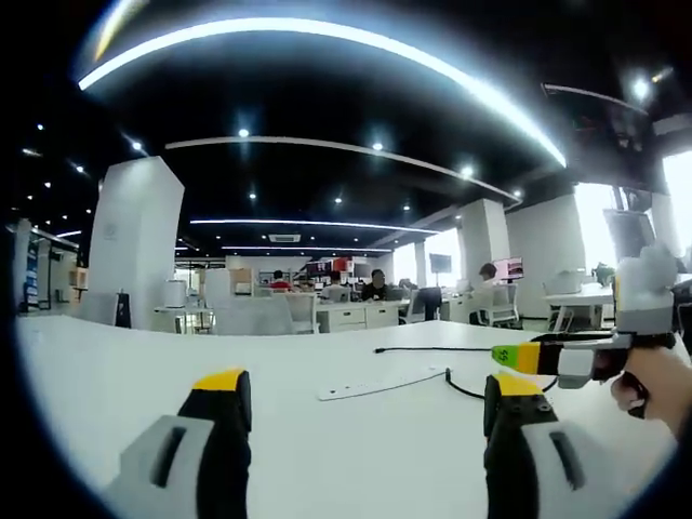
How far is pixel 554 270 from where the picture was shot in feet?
12.404

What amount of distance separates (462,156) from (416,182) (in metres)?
1.066

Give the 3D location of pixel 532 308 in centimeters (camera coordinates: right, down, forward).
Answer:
(403.5, 102.3, 425.9)

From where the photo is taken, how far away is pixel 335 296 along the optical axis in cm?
337.6

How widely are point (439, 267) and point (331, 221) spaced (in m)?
2.932

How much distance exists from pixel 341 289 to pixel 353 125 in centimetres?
231.4

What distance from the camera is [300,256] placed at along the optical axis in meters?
5.814

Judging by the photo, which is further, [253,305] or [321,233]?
[321,233]

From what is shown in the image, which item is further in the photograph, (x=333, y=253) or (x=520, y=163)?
(x=333, y=253)

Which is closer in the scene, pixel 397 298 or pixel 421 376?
pixel 421 376

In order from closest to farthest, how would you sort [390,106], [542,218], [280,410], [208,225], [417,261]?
[280,410] < [390,106] < [542,218] < [208,225] < [417,261]

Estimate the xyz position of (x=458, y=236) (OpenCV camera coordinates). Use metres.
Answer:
(2.790, -0.853, 6.183)

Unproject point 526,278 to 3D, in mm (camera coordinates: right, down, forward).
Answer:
(3985, 312, 4535)

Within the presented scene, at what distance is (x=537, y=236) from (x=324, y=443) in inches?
230.64

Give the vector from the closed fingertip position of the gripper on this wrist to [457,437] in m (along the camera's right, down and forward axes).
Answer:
(0.124, 0.168, 0.086)

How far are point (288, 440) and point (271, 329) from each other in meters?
0.976

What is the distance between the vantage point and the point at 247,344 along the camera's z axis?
0.731 m

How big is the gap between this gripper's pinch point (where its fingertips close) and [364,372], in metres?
0.421

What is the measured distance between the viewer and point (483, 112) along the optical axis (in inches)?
79.37

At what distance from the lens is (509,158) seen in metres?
2.826

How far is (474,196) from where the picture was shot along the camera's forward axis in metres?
4.288

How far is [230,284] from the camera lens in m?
2.059

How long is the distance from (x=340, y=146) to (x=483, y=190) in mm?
3086

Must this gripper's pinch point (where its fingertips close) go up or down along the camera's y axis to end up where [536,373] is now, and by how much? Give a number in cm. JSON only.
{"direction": "down", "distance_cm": 4.1}

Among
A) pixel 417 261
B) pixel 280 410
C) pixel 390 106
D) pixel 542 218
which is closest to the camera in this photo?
pixel 280 410

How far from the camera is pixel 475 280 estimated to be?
425.0 centimetres

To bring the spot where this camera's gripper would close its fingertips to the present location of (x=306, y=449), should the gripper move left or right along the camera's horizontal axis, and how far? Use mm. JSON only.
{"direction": "left", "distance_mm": 67}
